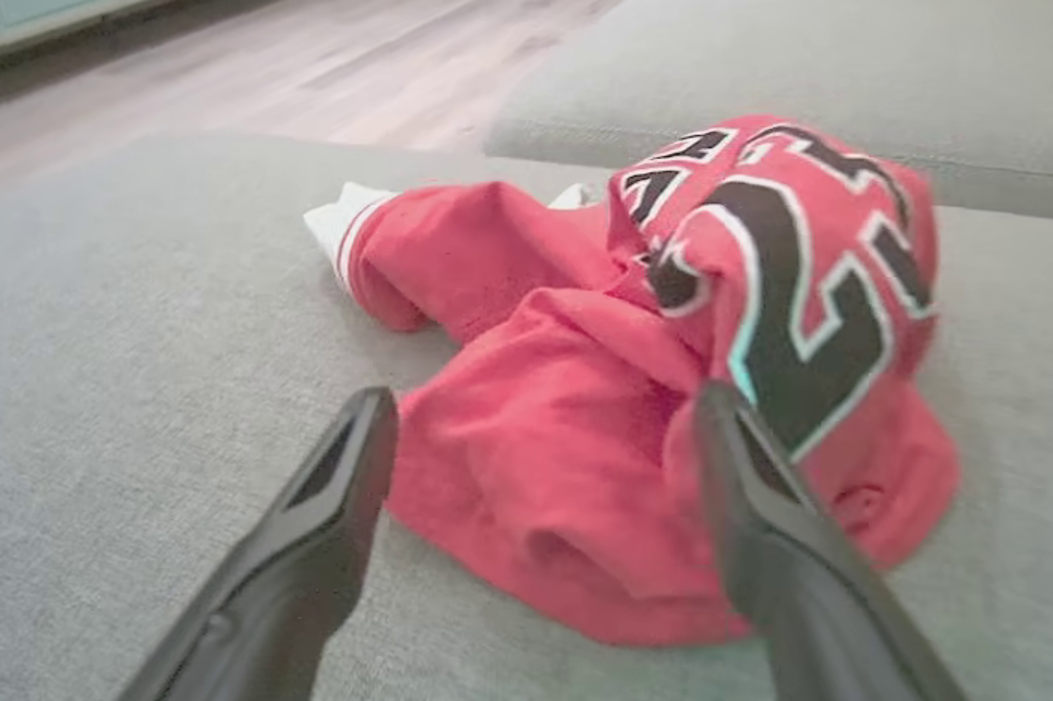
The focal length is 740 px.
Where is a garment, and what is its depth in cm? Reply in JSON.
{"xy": [743, 271], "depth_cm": 14.7}
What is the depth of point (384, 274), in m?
0.264
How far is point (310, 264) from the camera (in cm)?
34.6
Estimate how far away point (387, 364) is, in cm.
27.7
